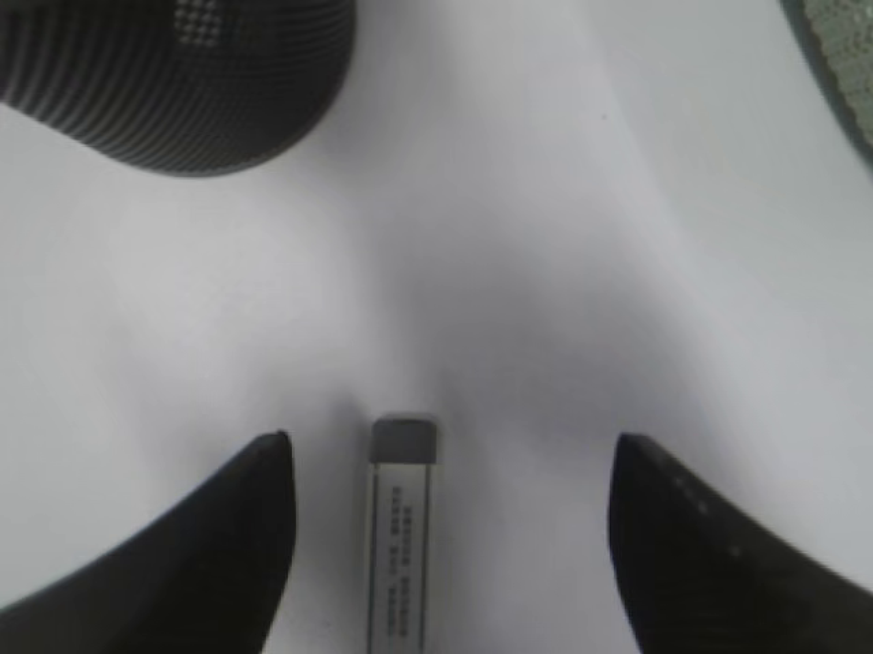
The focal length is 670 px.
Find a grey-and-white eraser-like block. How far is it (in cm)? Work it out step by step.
Location: (404, 439)
Opposite edges: (373, 439), (437, 441)
Size in pixels = √((437 − 373)² + (441 − 439)²) = 64 px
Actual size ≈ 1.5 cm
Depth = focal length × actual size ÷ size in pixels = 670 × 1.5 ÷ 64 = 15.7 cm
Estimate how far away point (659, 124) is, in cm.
16.9
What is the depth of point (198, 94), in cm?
11.1
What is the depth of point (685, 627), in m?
0.089
